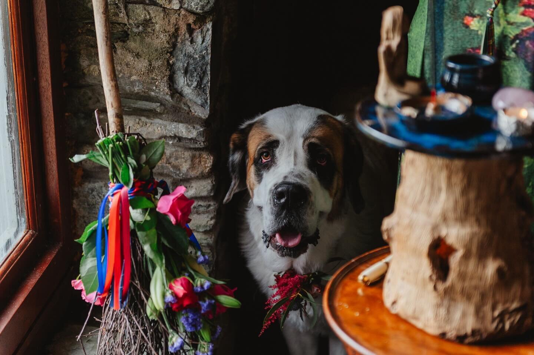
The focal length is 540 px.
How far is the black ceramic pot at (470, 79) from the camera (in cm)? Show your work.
Opposite edges: (440, 79), (501, 79)
Real size: about 9.1 cm
Size in the image = 501 - 440 = 61 px
Depth = focal length * real size / size in the image = 540 * 9.1 / 61 = 80.6 cm
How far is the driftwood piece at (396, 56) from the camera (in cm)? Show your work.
Opposite edges: (400, 6), (393, 107)
Real size: about 16.3 cm
Size in the image = sqrt((400 - 393)^2 + (107 - 6)^2) = 101 px
Depth = focal length * real size / size in the image = 540 * 16.3 / 101 = 87.1 cm
